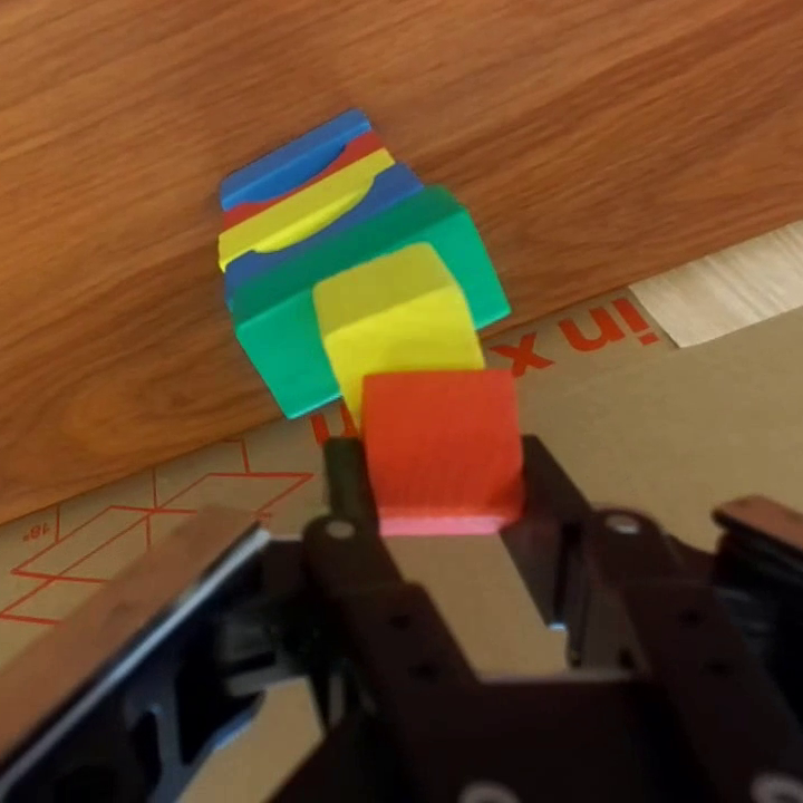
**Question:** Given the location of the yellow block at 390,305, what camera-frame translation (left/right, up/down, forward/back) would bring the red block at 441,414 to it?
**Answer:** 9 millimeters to the left, 22 millimeters up and 7 millimeters forward

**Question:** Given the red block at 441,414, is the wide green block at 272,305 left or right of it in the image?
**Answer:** left

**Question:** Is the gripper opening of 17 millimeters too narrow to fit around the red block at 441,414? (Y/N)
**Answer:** Y

